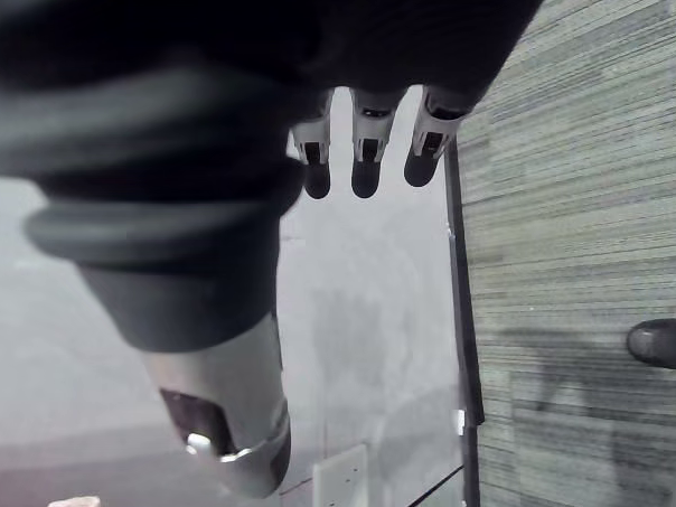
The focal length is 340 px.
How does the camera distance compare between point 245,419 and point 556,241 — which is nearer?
point 245,419

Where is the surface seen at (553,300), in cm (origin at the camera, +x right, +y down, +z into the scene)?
(37.6, 8.2, 59.2)

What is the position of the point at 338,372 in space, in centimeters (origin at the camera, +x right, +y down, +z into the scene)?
(0.1, 15.0, 42.0)

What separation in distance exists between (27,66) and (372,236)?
0.472 m

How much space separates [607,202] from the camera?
56.2 centimetres

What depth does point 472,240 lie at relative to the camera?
0.710m

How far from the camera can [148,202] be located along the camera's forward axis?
47mm

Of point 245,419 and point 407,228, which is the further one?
point 407,228

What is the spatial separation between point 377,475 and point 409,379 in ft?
0.462

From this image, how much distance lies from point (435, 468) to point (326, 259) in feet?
1.346

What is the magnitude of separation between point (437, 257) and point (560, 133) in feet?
1.018

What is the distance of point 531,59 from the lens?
0.683 m

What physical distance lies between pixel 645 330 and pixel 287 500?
21.73 inches

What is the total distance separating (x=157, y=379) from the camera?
0.059 meters

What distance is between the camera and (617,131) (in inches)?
22.40

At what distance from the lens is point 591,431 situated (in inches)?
20.67

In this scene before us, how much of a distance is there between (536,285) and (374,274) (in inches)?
12.90

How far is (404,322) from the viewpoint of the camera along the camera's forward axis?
1.758 ft

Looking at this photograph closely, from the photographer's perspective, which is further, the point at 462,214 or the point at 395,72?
the point at 462,214

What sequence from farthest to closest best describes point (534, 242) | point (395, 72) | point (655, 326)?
point (534, 242), point (655, 326), point (395, 72)

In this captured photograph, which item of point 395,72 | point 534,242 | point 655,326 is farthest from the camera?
point 534,242

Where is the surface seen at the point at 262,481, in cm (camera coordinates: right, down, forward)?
(-1.8, 5.5, 7.9)

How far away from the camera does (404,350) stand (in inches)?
20.72
